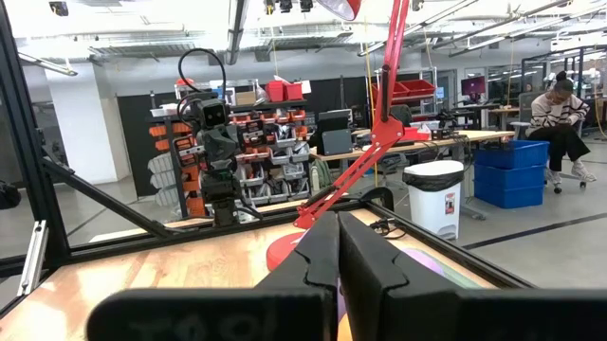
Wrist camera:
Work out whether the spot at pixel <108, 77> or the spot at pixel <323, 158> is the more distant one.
The spot at pixel <108, 77>
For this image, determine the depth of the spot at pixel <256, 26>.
About 4.13 m
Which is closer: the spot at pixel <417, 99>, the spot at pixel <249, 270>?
The spot at pixel <249, 270>
